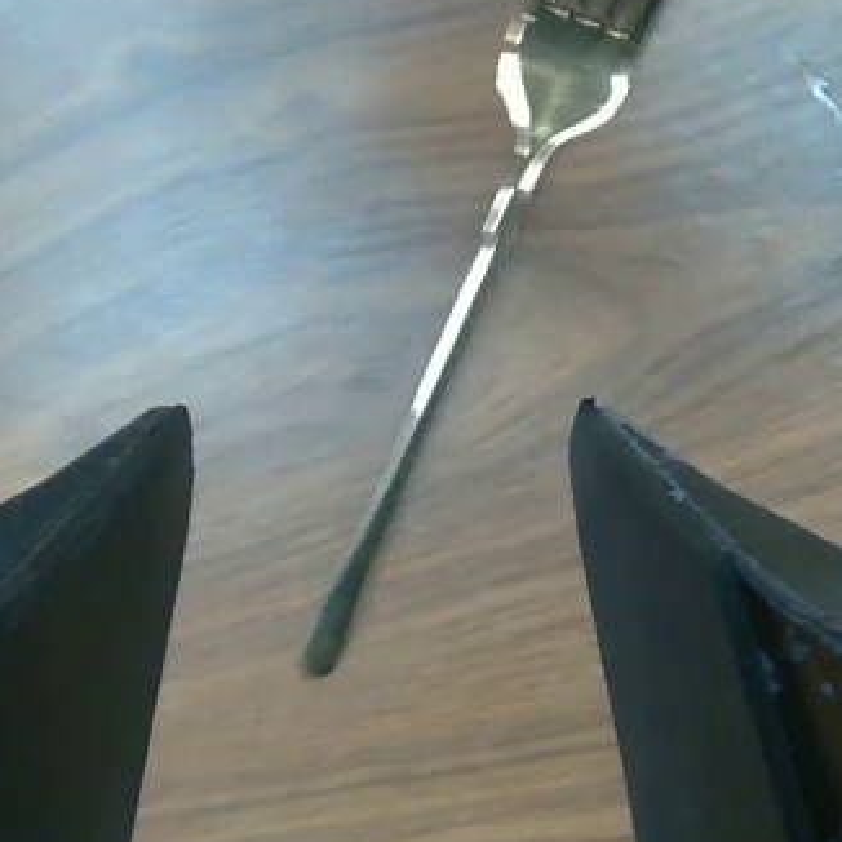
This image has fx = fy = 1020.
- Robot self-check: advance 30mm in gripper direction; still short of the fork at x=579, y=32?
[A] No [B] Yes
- B
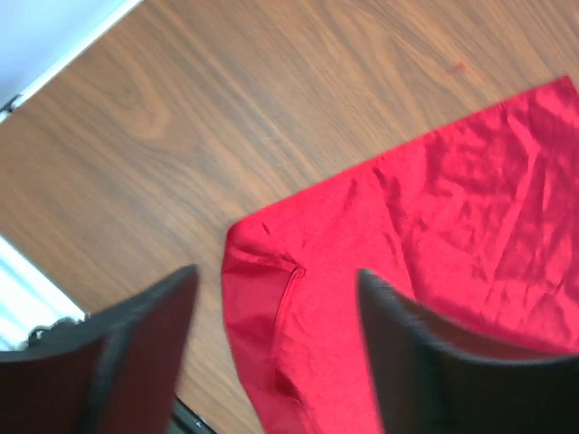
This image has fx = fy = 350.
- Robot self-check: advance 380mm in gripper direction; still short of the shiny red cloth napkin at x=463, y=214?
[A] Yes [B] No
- B
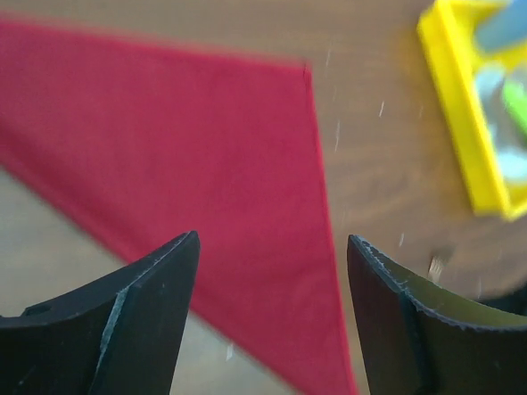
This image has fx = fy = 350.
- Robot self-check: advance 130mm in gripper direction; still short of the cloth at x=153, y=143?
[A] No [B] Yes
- B
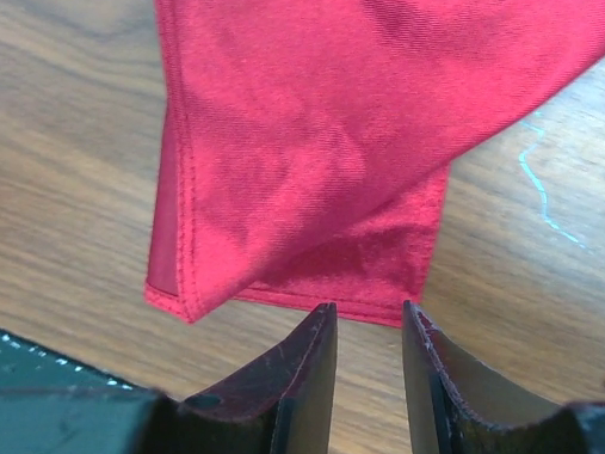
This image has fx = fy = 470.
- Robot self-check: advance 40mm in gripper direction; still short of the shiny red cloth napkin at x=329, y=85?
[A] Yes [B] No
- A
